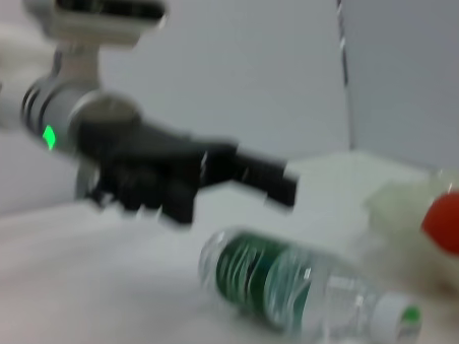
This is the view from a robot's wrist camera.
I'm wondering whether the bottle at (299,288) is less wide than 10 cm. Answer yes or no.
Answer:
Yes.
